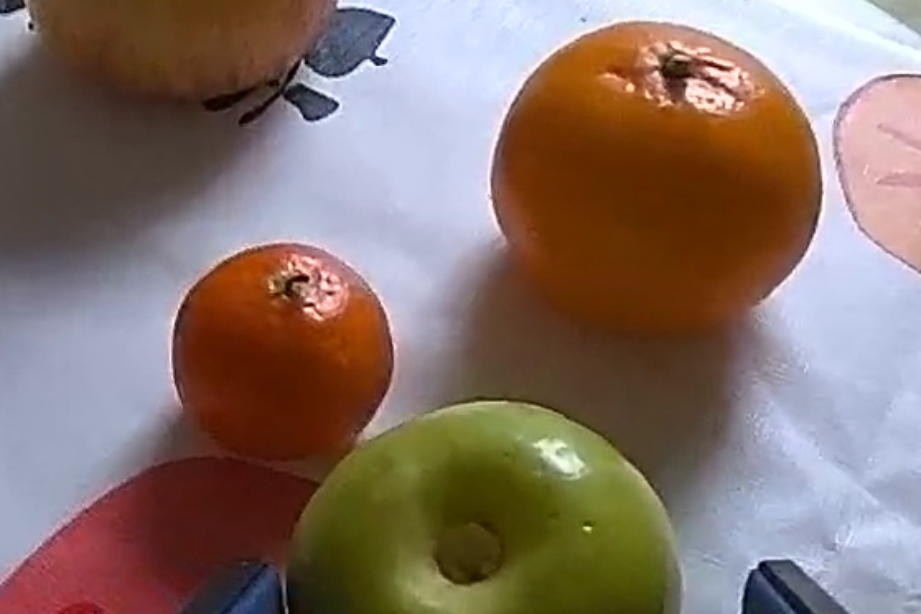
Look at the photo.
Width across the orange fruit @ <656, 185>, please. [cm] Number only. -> 6.0
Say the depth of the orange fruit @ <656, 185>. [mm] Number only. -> 208
